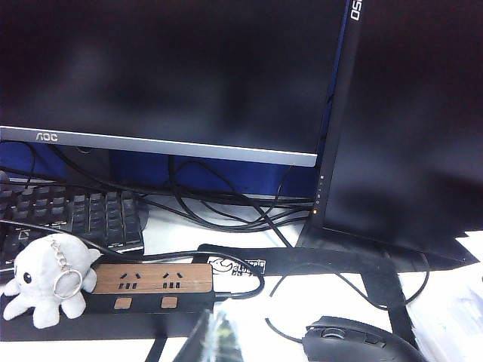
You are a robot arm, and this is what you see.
Before grasping the octopus, should you move the gripper right? Answer yes or no.
=> No.
Before grasping the mouse, should you move the gripper right? Answer yes or no.
=> Yes.
Before grasping the wood-faced power strip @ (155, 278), should you move the gripper right? Answer yes or no.
=> No.
Where along the depth axis is the wood-faced power strip, counting from the camera? Tell me briefly.
=> Estimated at 353 mm.
